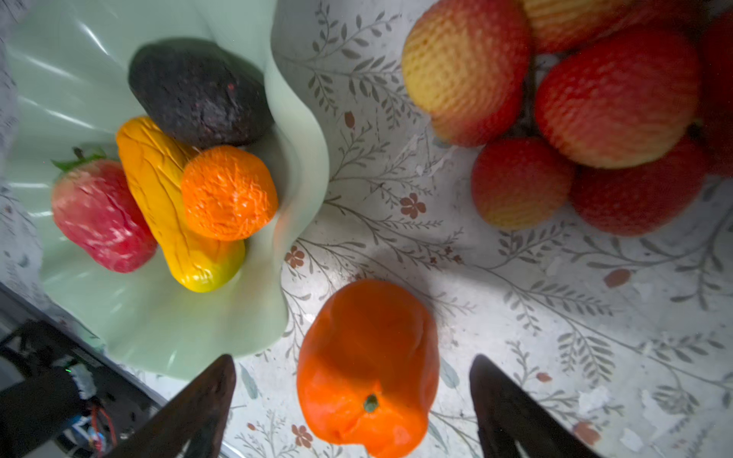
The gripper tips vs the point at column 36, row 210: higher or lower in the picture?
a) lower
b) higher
a
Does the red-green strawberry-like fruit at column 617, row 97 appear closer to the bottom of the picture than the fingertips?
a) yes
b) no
b
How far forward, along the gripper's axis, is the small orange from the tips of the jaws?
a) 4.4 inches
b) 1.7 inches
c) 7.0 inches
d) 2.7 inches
d
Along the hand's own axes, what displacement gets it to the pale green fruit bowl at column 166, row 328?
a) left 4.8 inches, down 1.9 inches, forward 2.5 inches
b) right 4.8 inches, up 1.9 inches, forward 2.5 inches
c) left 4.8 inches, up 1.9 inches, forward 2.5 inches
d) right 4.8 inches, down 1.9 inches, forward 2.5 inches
a
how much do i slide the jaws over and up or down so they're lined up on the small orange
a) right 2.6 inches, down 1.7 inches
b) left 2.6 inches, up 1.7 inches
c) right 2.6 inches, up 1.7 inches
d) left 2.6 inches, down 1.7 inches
b
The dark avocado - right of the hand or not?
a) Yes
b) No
b
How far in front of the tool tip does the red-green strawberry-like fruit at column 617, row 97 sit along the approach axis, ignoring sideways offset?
0.6 inches
